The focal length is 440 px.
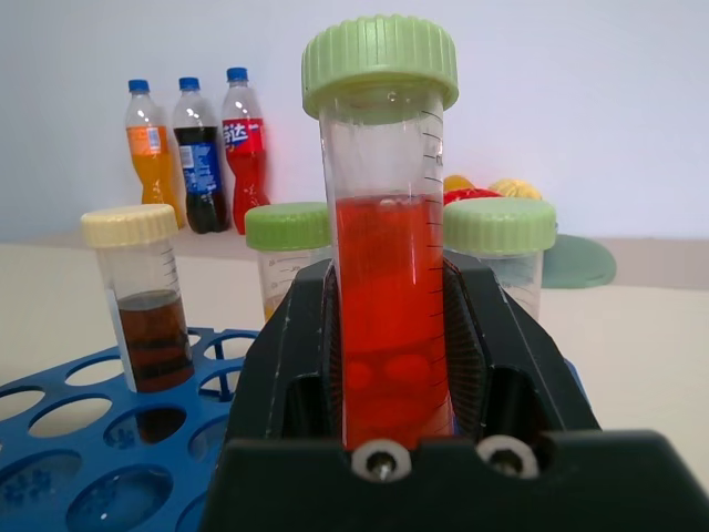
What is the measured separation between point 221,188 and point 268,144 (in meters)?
0.11

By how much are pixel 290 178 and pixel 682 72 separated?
51.5 cm

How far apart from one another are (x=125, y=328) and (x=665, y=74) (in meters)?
0.59

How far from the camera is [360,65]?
3.05 inches

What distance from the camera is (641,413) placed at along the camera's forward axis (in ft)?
0.70

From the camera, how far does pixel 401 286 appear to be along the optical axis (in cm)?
8.9

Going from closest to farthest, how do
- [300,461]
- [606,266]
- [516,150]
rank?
[300,461] < [606,266] < [516,150]

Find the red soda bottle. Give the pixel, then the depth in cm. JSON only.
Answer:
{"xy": [246, 139], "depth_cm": 65.5}

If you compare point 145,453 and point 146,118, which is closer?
point 145,453

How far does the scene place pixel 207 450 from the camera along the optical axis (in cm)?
15.2

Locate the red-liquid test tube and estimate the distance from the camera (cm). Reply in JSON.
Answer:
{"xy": [386, 278], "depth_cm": 8.9}

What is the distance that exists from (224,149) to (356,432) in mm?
698

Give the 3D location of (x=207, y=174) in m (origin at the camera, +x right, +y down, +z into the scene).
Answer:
(-0.224, -0.144, 0.699)

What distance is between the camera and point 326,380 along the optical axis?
0.218 feet

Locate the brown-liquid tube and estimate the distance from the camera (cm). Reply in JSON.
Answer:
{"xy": [145, 305], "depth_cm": 17.4}

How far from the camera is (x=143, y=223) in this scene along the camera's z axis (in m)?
0.17

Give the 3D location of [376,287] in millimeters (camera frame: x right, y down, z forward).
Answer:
(6, 5, 89)

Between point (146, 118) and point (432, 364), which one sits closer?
point (432, 364)

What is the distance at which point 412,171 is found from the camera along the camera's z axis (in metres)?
0.09

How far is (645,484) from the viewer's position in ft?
0.17

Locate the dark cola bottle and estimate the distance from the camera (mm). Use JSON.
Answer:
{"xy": [198, 165], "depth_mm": 691}
